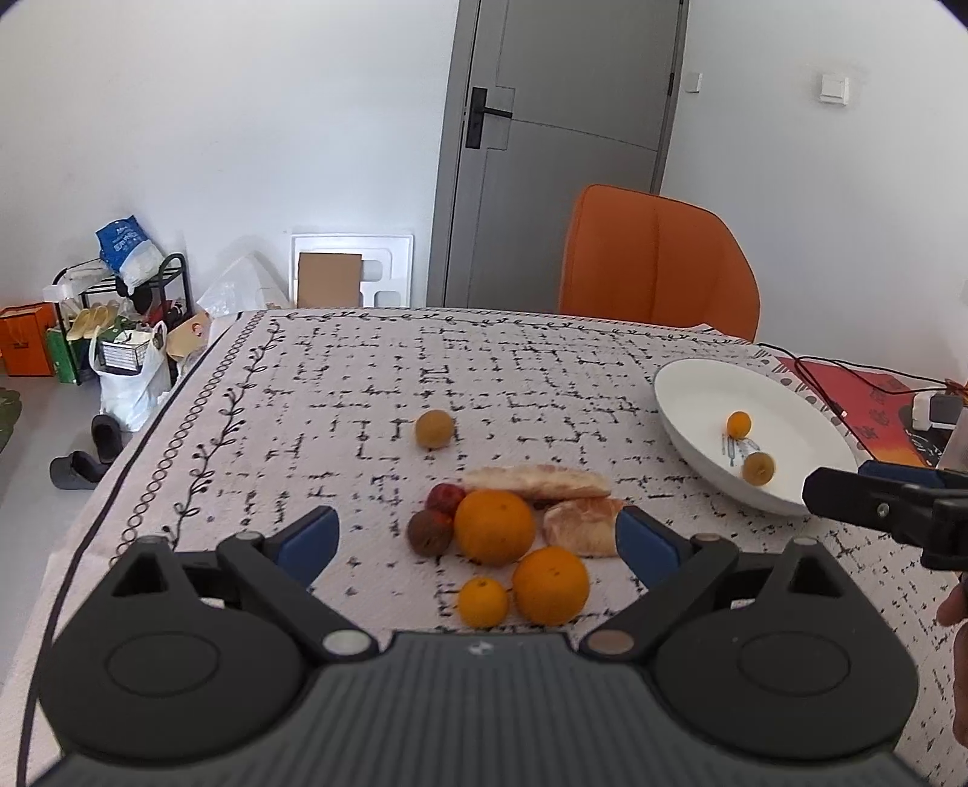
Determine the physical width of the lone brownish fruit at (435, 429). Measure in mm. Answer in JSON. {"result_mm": 27}
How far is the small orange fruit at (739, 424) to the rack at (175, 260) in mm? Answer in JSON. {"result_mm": 1893}
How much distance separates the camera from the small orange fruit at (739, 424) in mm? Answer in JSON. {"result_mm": 344}
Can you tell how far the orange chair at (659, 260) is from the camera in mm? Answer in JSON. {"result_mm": 813}
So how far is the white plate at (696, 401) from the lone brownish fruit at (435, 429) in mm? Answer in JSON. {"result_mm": 243}
